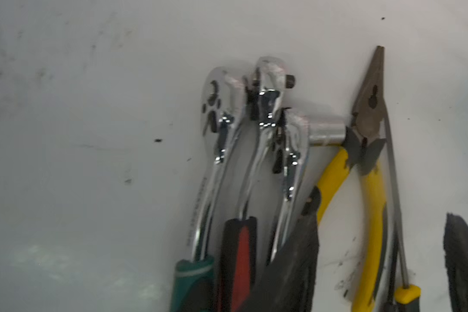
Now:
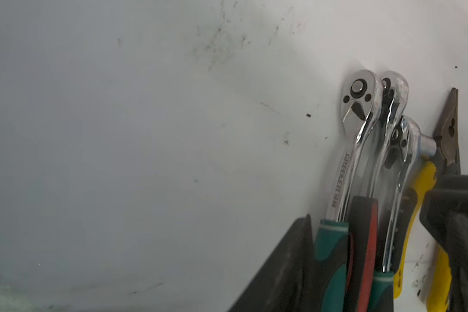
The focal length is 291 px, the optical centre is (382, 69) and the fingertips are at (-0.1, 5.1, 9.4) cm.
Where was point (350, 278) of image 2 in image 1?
out of view
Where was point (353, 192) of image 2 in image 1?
[225, 216]
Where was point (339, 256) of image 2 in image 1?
[196, 302]
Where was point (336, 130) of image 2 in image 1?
[201, 147]
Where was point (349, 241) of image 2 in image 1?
[212, 279]
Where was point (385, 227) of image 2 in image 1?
[270, 245]
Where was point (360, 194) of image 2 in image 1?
[233, 216]
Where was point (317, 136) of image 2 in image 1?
[174, 161]
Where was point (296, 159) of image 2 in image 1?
[147, 196]
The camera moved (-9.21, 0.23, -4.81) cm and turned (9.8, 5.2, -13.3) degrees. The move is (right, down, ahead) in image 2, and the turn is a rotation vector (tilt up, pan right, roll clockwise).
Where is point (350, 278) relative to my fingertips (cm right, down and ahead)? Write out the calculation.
Same point in image 1: out of view, so can't triangulate
Depth ≈ 15.3 cm
Right of the camera ≈ -1.7 cm
Down from the camera ≈ 10.3 cm
From the fingertips = (right, down, depth) - fingertips = (-1.7, 10.3, 15.3) - (-0.1, 5.1, 9.4) = (-1.6, 5.2, 5.9) cm
If I closed now, would that point be between the fingertips? no
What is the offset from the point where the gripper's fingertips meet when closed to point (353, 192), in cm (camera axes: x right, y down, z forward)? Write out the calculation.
Same point in image 1: (225, 216)
Lens distortion: small
Without the rotation = (225, 216) rotated by (-9.8, -5.2, 13.3) degrees = (128, 245)
Disparity in x = 128 - 353 = -225 px
Pixels from centre = 128 - 382 = -254 px
Depth = (focal length * move right - pixels from centre * move ahead) / disparity = (291 * (-9.21) - (-254) * (-4.81)) / (-225) = (-2680.11 - 1221.74) / (-225) = -3901.85 / (-225) = 17.3 cm
Right of the camera ≈ -1.7 cm
Down from the camera ≈ 6.9 cm
From the fingertips = (right, down, depth) - fingertips = (-1.7, 6.9, 17.3) - (-0.1, 5.1, 9.4) = (-1.6, 1.8, 7.9) cm
If I closed now, would that point be between the fingertips? no
